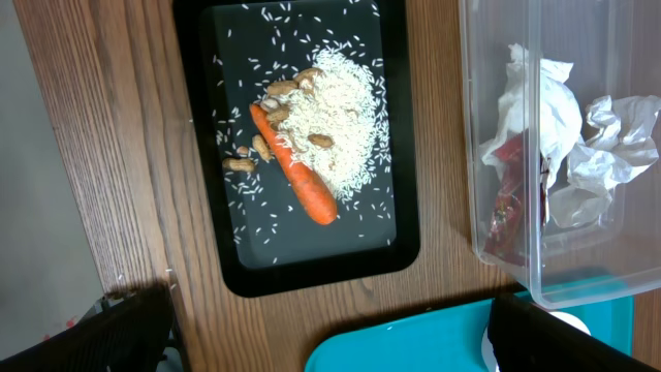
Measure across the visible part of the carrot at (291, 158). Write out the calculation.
Actual size ~ 12.7 cm
Edges: (258, 105), (331, 222)
Apparent size = sqrt((331 - 258)**2 + (222 - 105)**2) = 138 px
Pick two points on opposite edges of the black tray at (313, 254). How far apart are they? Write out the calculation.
Actual size ~ 20.5 cm
Edges: (200, 149), (412, 135)
Apparent size = sqrt((412 - 200)**2 + (149 - 135)**2) = 212 px
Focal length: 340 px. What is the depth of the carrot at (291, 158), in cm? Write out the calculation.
Distance from the camera = focal length * actual size / apparent size = 340 * 12.7 / 138 = 31.3 cm
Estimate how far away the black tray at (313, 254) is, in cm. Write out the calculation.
Distance from the camera = focal length * actual size / apparent size = 340 * 20.5 / 212 = 32.9 cm
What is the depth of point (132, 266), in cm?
31.7
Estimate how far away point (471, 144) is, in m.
0.348
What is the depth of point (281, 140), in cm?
29.8
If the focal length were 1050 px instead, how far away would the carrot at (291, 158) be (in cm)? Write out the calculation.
Distance from the camera = focal length * actual size / apparent size = 1050 * 12.7 / 138 = 96.6 cm
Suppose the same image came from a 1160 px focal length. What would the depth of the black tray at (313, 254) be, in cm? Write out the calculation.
Distance from the camera = focal length * actual size / apparent size = 1160 * 20.5 / 212 = 112.2 cm
